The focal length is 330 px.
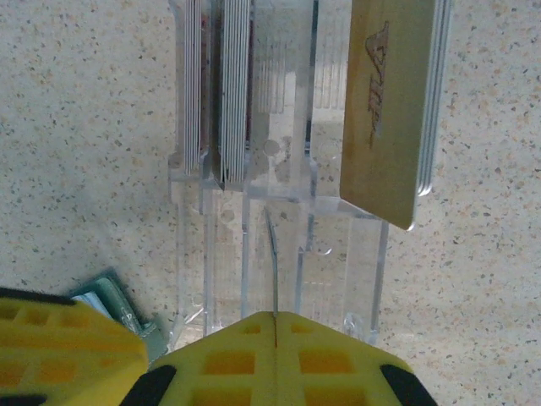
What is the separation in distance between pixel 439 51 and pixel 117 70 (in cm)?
18.8

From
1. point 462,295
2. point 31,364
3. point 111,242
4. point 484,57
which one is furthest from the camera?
point 111,242

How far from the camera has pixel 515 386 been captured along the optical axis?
0.646 ft

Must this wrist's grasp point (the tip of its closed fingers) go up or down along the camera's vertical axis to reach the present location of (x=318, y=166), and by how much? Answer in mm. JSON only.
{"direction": "up", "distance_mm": 58}

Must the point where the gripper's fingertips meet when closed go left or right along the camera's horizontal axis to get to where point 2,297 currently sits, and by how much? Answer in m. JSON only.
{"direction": "left", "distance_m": 0.101}

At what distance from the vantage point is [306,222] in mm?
197

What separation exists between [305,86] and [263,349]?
152 mm

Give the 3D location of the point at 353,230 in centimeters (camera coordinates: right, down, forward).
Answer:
(4.8, 1.4, 19.4)

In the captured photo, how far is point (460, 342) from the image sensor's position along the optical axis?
0.646 ft

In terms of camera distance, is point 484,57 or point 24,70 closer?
point 484,57

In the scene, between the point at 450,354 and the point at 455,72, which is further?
the point at 450,354

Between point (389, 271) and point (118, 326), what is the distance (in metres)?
0.146

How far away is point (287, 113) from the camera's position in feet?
0.618

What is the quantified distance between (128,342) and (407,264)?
152mm

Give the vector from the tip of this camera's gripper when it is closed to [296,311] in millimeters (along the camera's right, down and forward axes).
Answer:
(14, 32, 115)

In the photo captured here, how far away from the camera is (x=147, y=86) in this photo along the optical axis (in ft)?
0.644

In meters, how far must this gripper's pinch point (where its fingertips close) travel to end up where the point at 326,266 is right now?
0.112

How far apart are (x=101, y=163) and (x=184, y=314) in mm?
111

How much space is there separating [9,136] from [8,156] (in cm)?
1.3

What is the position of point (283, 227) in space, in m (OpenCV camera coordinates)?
(0.007, 0.012, 0.200)

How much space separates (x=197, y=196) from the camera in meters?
0.204

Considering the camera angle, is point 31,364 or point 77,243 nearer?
point 31,364

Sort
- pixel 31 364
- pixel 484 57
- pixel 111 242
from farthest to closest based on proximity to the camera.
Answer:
pixel 111 242 > pixel 484 57 > pixel 31 364

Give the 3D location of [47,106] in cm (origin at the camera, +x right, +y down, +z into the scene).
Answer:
(-14.1, -6.3, 20.6)

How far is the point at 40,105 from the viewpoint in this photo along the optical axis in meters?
0.207

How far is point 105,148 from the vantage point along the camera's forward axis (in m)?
0.206

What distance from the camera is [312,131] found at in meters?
0.188
